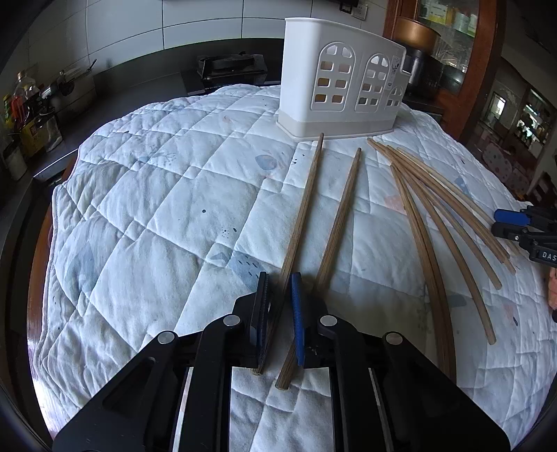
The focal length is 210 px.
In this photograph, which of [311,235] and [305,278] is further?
[311,235]

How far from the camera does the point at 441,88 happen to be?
27.35 inches

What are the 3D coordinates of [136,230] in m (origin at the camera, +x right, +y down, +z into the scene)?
(-0.114, 0.004, 0.143)

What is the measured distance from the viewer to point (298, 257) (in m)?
0.139

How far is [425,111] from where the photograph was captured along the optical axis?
67.7cm

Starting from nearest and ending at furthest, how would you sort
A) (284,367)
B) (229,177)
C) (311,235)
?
1. (284,367)
2. (311,235)
3. (229,177)

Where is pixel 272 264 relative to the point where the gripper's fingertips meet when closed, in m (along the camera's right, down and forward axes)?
(-0.005, -0.010, 0.004)

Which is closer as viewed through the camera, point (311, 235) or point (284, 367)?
point (284, 367)

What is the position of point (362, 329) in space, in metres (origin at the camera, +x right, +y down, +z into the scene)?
(0.048, 0.062, 0.110)

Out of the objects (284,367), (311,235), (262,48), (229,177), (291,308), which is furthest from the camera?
(262,48)

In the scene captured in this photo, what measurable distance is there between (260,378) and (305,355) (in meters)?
0.046

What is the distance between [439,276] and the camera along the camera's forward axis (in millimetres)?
129

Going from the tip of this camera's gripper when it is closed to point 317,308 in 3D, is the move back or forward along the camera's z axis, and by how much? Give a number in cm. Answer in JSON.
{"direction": "back", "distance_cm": 4.3}

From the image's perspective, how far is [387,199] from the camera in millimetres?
183

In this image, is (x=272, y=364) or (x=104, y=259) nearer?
(x=272, y=364)

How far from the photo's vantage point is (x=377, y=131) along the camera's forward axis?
10.74 inches

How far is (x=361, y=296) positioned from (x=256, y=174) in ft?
0.437

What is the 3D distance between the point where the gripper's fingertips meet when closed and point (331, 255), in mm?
38

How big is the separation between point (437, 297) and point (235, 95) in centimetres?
40.9

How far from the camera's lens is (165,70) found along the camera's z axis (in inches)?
23.25

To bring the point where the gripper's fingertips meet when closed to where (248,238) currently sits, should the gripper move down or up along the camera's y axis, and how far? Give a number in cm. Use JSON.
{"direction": "up", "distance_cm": 2.6}

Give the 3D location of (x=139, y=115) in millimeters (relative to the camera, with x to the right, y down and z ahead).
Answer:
(-247, -191, 280)

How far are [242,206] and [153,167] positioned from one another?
117 millimetres

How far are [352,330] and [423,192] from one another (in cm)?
19.4

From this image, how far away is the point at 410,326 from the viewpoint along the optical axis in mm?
109

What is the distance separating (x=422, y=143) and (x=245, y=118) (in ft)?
0.948

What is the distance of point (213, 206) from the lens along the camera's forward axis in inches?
6.38
